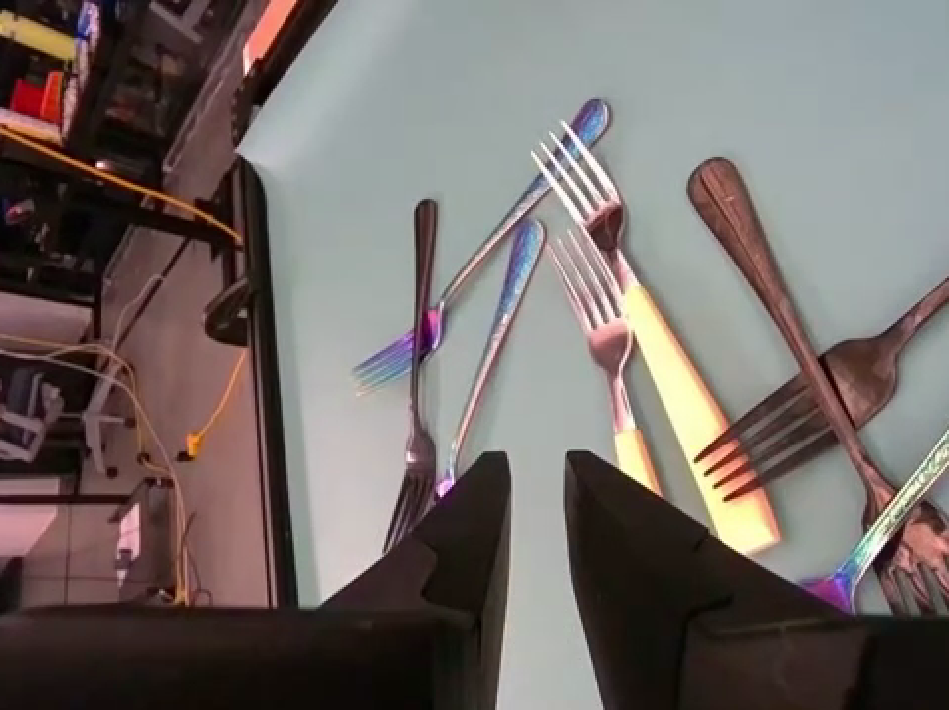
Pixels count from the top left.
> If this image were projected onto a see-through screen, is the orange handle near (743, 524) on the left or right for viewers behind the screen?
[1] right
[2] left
2
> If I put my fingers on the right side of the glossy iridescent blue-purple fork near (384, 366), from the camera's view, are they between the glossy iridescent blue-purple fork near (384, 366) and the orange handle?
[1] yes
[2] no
1
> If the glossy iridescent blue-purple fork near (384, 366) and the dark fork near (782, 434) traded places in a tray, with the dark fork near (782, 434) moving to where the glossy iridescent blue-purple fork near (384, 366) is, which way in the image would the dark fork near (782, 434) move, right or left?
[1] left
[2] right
1
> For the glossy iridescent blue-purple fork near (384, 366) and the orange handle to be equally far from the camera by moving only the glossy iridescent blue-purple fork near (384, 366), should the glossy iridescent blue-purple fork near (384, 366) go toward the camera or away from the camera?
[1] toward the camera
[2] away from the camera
1
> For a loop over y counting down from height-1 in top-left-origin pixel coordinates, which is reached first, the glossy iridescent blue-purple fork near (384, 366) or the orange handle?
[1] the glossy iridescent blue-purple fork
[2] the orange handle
2
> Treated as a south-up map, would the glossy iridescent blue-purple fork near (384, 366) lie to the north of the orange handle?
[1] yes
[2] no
2
